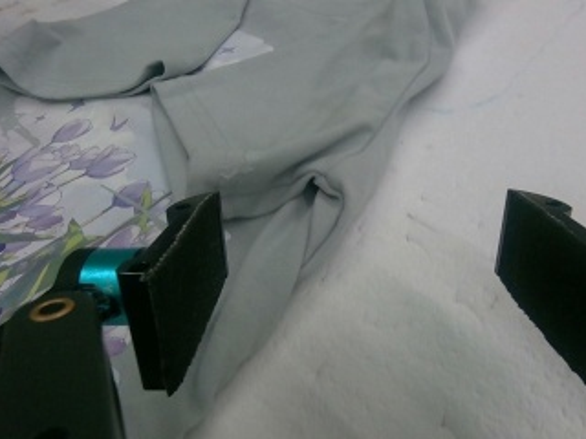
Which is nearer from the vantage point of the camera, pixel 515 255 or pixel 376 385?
pixel 515 255

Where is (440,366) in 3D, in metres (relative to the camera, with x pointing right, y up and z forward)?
(0.044, -0.044, 0.115)

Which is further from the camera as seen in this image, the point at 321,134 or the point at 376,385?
the point at 321,134

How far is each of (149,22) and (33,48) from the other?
0.080 m

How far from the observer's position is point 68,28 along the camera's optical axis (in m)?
0.302

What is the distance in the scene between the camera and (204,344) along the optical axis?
122mm

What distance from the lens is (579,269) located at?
6.8cm

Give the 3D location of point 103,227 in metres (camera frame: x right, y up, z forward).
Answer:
(-0.079, -0.003, 0.173)

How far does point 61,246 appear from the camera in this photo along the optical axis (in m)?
0.170

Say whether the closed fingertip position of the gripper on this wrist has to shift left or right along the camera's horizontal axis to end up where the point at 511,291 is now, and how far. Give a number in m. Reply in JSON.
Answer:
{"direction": "right", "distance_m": 0.036}

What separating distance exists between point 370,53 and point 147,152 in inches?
5.03

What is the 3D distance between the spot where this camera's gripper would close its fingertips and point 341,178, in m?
0.036

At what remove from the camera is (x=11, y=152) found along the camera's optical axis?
0.730ft

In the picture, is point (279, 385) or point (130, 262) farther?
point (279, 385)

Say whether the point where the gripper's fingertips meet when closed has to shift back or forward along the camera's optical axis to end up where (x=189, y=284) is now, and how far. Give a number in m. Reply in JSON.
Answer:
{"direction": "back", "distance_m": 0.030}

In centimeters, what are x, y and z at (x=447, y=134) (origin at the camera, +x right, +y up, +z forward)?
(7.2, 4.0, 18.1)

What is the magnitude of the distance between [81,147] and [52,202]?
41 millimetres

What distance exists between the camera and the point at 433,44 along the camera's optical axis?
204mm

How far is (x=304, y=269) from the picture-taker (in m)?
0.134

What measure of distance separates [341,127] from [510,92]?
10.6cm

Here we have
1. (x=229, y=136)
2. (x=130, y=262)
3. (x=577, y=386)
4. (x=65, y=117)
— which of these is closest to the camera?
(x=130, y=262)

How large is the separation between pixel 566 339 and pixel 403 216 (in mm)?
86

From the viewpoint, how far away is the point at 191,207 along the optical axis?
9.0cm

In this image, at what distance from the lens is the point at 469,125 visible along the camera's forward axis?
18.3 cm

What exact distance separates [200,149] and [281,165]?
0.197 feet

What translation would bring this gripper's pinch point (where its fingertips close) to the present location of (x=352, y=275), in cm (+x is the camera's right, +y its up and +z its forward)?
(0.4, -1.4, 3.0)

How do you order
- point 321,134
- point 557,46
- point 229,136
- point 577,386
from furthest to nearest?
point 557,46 > point 229,136 > point 321,134 > point 577,386
